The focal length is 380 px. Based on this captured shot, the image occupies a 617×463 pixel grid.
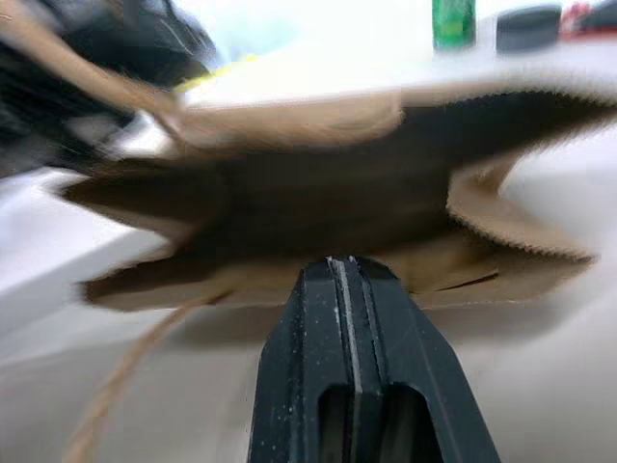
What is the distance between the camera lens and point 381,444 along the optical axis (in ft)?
0.20

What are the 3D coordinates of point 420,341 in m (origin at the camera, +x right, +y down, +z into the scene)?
(0.020, 0.019, 0.064)

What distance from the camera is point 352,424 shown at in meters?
0.06

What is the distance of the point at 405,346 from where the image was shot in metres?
0.06

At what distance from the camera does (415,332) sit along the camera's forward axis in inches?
2.58

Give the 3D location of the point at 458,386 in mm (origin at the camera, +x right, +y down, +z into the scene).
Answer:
(24, 24, 59)

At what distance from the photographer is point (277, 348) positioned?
0.07 m

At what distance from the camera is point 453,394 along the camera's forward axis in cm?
5.8

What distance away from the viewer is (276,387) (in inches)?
2.33

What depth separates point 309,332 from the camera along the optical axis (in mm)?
63

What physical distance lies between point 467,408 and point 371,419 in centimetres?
1.4

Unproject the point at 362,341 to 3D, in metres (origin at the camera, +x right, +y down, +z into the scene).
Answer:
(0.010, 0.018, 0.063)

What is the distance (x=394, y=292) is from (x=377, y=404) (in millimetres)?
22

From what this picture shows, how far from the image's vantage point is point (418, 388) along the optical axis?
0.186 feet
